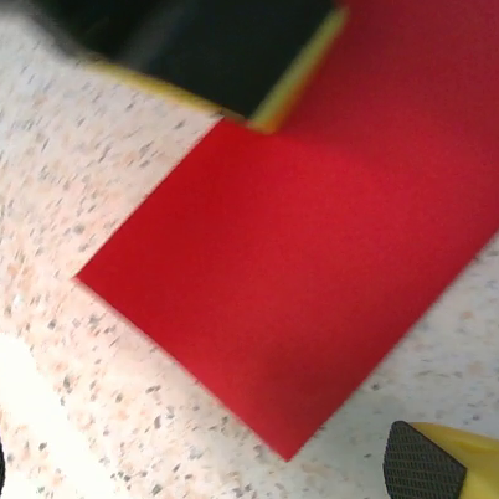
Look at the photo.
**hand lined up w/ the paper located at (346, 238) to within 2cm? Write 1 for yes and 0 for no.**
0

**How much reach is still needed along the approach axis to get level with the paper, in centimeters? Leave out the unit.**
8.8

